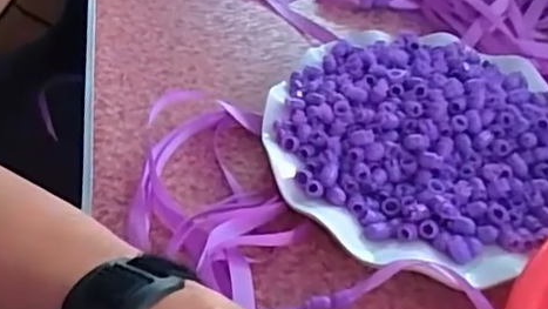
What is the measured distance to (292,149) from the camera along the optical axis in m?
0.37

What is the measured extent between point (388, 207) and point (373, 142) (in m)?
0.04

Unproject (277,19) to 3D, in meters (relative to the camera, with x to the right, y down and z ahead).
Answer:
(0.002, -0.099, 0.491)

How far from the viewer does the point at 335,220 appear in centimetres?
33.7

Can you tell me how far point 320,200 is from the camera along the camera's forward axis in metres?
0.35

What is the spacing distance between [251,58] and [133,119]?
9.9 centimetres

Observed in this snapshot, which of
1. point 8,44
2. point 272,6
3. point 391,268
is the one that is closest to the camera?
point 391,268

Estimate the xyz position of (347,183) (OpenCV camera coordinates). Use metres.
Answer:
(0.037, 0.014, 0.352)

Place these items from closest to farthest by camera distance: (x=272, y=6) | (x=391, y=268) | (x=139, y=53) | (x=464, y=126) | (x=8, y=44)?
(x=391, y=268)
(x=464, y=126)
(x=139, y=53)
(x=272, y=6)
(x=8, y=44)

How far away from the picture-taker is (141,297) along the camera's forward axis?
0.755 ft

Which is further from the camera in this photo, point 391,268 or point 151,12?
point 151,12

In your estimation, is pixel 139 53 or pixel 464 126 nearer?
pixel 464 126

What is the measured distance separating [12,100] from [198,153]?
30.0 centimetres

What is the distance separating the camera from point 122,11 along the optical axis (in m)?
0.48

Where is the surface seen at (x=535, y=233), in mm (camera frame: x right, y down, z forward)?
(124, 36, 342)

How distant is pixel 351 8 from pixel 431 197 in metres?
0.21

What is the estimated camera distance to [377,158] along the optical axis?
0.36 metres

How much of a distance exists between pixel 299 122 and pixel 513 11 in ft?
0.68

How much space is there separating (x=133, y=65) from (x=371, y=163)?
0.588 ft

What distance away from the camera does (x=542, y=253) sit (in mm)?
324

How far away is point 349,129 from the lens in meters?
0.37

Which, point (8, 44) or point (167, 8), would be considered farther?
point (8, 44)

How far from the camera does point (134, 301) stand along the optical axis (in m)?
0.23
